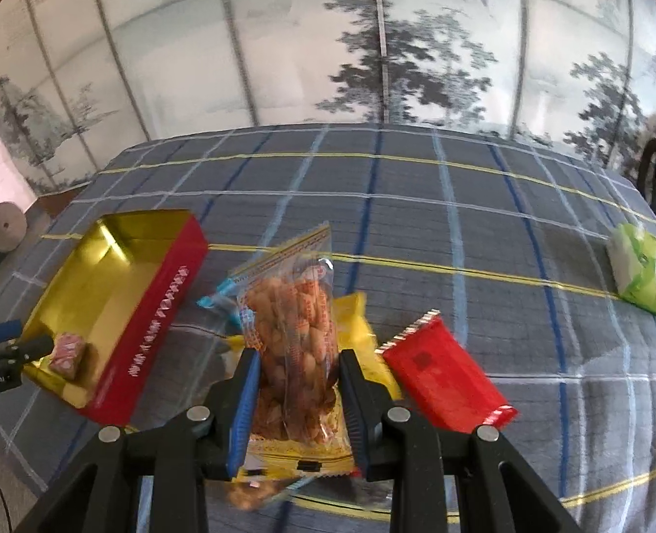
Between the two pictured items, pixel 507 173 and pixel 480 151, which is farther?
pixel 480 151

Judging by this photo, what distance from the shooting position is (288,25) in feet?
2.379

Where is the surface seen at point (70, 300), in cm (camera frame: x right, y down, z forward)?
(-32.3, 4.0, 27.7)

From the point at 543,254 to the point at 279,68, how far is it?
957 millimetres

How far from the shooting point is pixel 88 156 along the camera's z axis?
1149 mm

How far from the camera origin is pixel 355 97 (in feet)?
2.913

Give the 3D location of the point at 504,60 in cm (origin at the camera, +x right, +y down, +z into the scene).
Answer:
(60.5, -67.5, 69.2)

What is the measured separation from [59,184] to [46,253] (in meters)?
1.594

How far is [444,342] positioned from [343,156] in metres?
0.329

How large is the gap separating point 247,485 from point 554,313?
0.300 meters

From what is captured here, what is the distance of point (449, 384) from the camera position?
0.631ft

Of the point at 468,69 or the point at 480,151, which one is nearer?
the point at 480,151

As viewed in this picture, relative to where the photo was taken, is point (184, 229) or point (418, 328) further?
point (184, 229)

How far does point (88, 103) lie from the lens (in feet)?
2.974

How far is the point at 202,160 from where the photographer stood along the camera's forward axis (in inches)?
19.45

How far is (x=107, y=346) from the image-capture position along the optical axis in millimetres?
242

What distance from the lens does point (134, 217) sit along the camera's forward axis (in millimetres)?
319
